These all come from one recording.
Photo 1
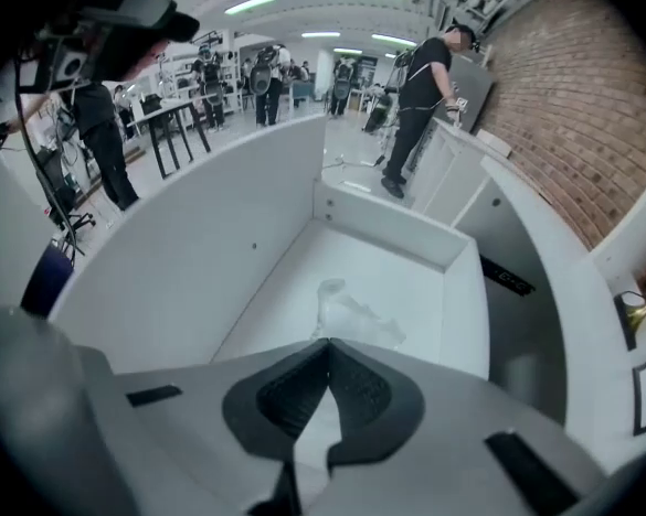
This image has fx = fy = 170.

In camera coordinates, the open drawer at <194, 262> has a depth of 12.5 cm.
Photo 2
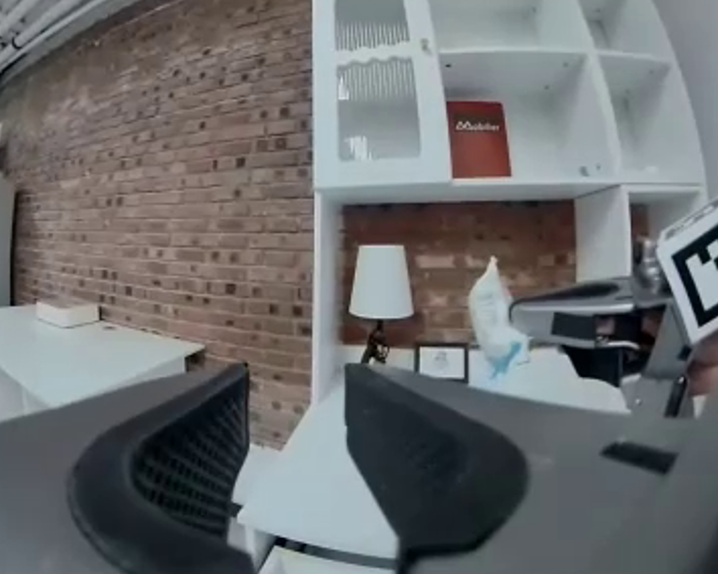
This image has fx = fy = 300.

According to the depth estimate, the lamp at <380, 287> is 75.2 cm from the camera.
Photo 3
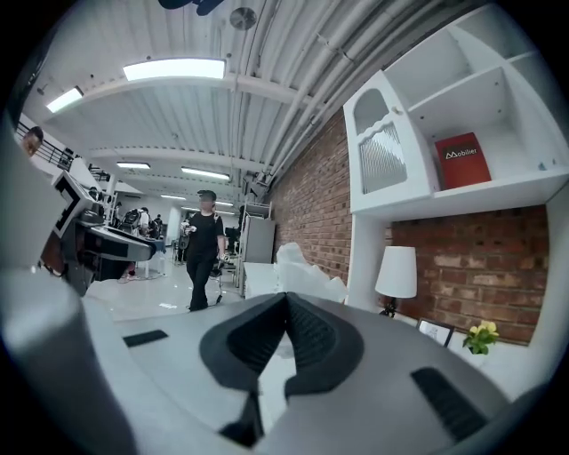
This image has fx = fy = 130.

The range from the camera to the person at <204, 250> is 156.0 cm.
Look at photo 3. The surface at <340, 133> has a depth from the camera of 110.6 cm.
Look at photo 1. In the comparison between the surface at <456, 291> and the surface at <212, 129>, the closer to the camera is the surface at <456, 291>.
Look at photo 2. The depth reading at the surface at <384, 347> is 83.6 cm.
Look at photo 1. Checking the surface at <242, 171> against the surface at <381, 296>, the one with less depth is the surface at <242, 171>.
